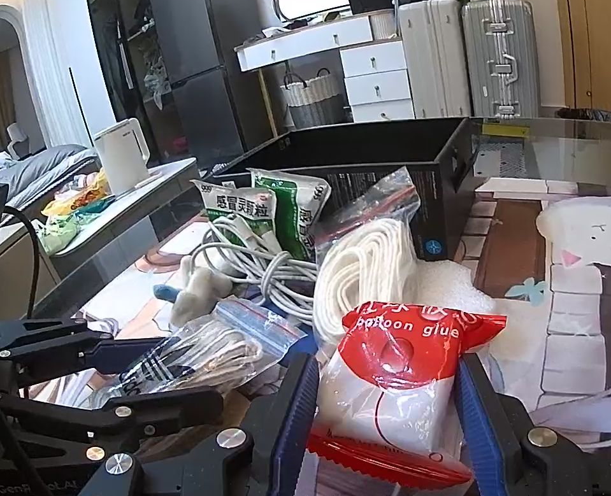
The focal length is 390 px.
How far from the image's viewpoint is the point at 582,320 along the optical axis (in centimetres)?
16.7

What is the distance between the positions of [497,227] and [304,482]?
22.6cm

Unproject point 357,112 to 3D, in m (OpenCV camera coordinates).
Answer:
(0.261, -0.745, 2.048)

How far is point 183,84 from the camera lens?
2.40 meters

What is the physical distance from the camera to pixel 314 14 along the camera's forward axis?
216.3cm

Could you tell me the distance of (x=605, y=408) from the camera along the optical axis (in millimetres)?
120

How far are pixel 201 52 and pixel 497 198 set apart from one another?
7.827 feet

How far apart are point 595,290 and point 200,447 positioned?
220mm

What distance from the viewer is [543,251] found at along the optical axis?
0.23 m

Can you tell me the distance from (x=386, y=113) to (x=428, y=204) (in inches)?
75.32

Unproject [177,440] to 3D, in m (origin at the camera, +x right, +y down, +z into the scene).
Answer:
(-0.064, 0.087, 0.161)

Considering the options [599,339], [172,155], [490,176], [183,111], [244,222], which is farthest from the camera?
[172,155]

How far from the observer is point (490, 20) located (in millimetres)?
1442

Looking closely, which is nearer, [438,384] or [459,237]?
[438,384]

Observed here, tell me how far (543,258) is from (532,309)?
0.05 meters

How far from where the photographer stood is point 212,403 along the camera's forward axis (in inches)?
6.45

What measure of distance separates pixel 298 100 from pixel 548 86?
148.6 cm

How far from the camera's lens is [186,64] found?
7.556 feet

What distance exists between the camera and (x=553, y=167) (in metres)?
0.37

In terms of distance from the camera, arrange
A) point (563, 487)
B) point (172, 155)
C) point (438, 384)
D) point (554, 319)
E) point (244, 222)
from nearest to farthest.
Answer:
1. point (563, 487)
2. point (438, 384)
3. point (554, 319)
4. point (244, 222)
5. point (172, 155)

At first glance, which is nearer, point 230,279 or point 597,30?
point 230,279

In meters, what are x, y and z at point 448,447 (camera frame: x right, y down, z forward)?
(0.039, 0.057, 0.096)

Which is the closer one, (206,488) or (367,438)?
(206,488)
